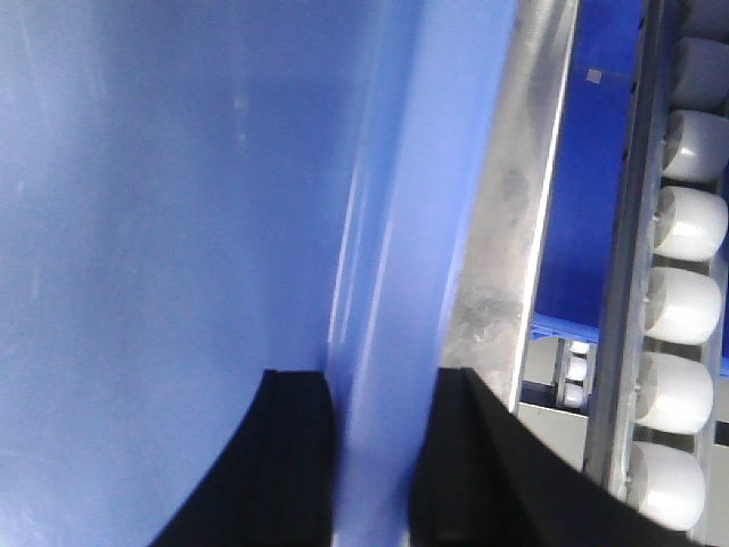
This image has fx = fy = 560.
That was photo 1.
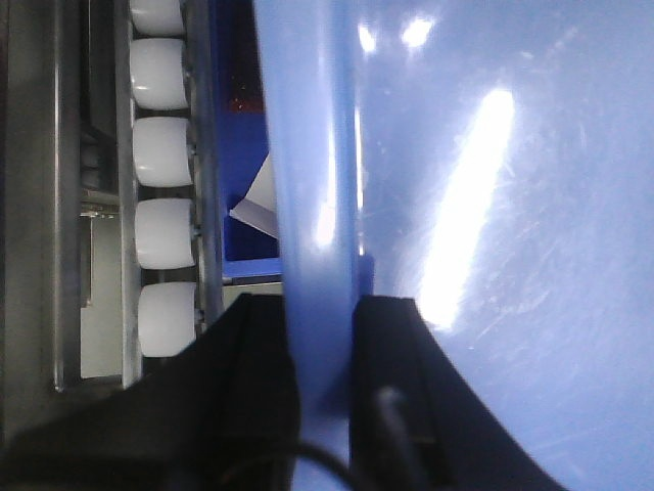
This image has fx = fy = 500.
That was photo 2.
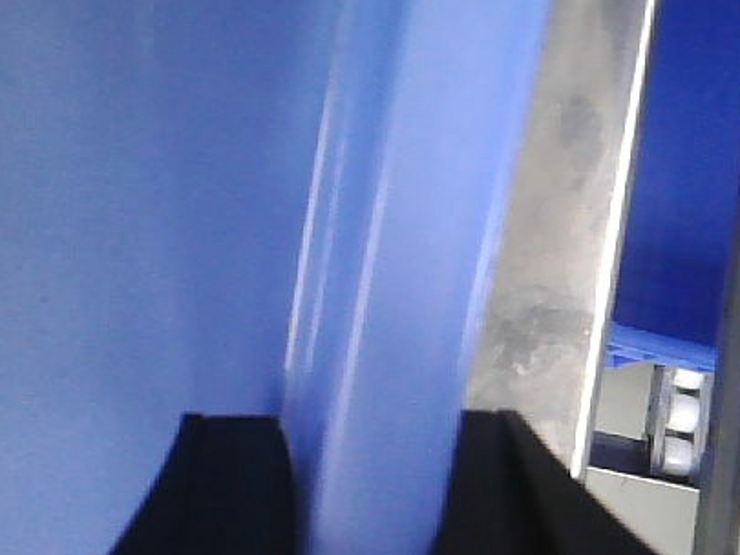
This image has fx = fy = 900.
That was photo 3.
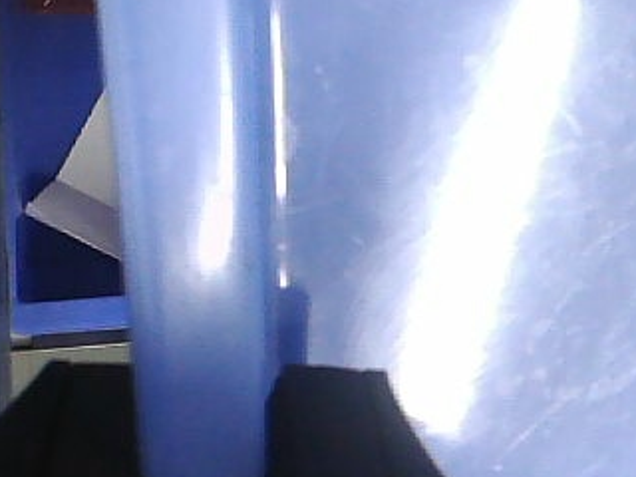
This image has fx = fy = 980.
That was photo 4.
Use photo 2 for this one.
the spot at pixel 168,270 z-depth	24 cm.
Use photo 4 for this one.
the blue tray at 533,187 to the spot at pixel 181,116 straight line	7 cm.
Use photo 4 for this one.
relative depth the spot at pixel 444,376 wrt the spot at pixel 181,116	6 cm.
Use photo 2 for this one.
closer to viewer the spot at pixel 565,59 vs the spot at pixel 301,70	The spot at pixel 301,70.
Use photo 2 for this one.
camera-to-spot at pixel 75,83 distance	24 cm.
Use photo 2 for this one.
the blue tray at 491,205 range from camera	14 cm.
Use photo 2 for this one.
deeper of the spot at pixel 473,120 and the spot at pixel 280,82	The spot at pixel 473,120.
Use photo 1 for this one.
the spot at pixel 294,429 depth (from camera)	9 cm.
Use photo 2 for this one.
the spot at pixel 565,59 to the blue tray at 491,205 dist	4 cm.
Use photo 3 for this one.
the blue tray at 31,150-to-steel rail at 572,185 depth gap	4 cm.
